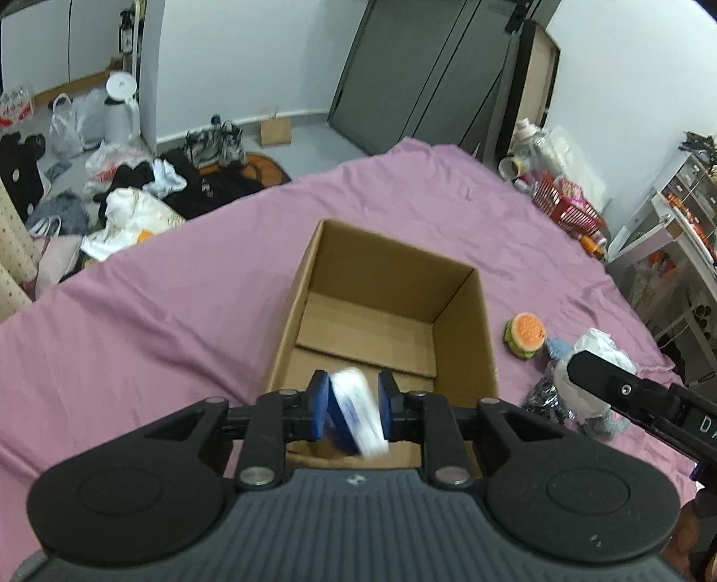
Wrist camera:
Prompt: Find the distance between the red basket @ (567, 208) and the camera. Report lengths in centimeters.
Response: Somewhere near 61.5 centimeters.

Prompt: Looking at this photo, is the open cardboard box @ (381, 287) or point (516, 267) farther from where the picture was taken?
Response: Farther: point (516, 267)

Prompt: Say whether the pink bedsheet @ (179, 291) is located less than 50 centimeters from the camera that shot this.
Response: Yes.

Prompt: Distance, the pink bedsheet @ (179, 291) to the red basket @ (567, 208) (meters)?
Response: It's about 0.744 meters.

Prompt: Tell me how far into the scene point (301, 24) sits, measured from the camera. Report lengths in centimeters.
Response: The depth is 98.0 centimeters.

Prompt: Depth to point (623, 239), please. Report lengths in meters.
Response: Roughly 0.808 meters.

